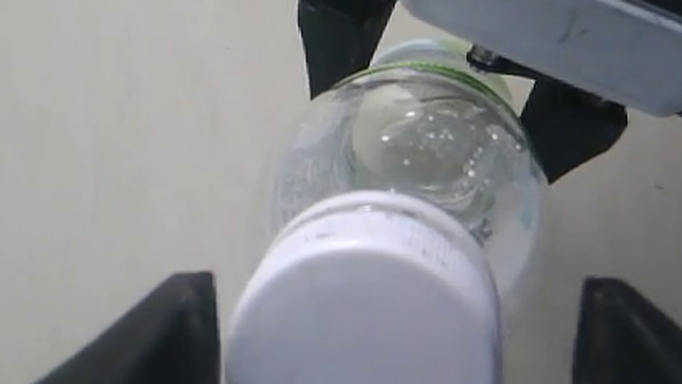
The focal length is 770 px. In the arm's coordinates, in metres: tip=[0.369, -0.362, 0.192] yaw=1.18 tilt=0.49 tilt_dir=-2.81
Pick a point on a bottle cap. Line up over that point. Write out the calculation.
Bottle cap: at (364, 359)
Going straight down, the gripper lands at: (407, 332)
Error right in the picture ~ 0.000 m
Error up in the picture ~ 0.001 m
Picture right, in the arm's axes = (cos(yaw), sin(yaw)) = (cos(1.18), sin(1.18)) = (0.381, 0.925)
Picture up, in the arm's axes = (-sin(yaw), cos(yaw)) = (-0.925, 0.381)
Move = error right * picture right + error up * picture up = 0.000 * (0.381, 0.925) + 0.001 * (-0.925, 0.381) = (-0.001, 0.000) m
Target = tip + move = (0.369, -0.362) + (-0.001, 0.000) = (0.368, -0.362) m
Length of the move = sqrt((-0.001)**2 + 0.000**2) = 0.001 m
Lined up to begin with (within 0.02 m)? 0.001 < 0.02, so yes
